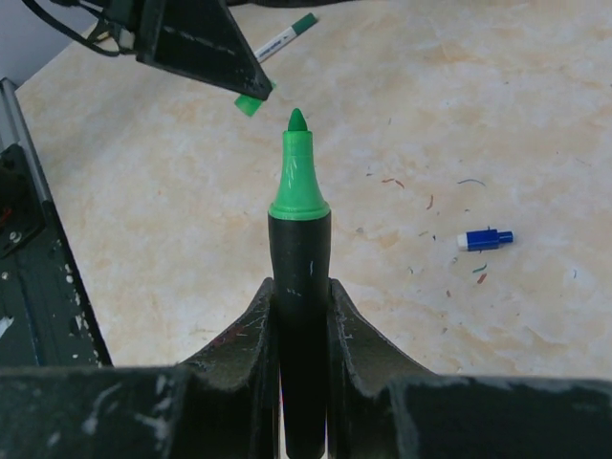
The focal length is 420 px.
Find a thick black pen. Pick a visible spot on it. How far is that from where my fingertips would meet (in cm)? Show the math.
Where the fingertips would meet: at (307, 289), depth ≈ 14.9 cm
Thick black pen: at (299, 224), depth ≈ 10.0 cm
Forward = object depth - fingertip depth = 10.0 - 14.9 = -4.9 cm
Right of the fingertips ≈ -0.1 cm
Down from the fingertips ≈ -2.2 cm
Total distance = √(forward² + right² + down²) = √((-4.9)² + (-0.1)² + (-2.2)²) = 5.4 cm
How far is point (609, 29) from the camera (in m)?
0.368
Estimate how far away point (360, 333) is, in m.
0.094
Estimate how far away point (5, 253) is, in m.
0.513
